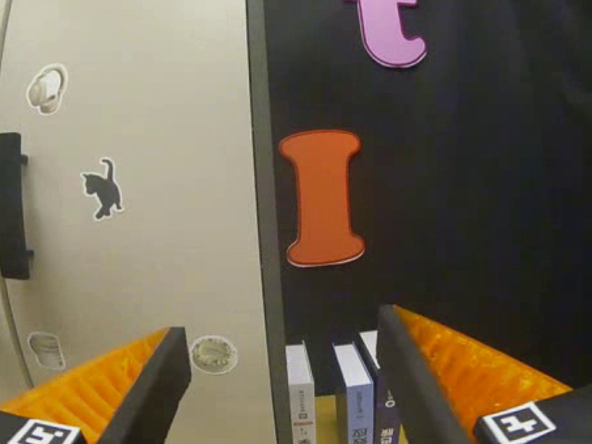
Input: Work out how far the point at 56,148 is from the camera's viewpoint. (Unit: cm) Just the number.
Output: 33.1
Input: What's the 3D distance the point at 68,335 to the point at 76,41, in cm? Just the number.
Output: 32.5
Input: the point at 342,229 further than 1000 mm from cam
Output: no
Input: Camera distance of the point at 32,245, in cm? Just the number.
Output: 33.8
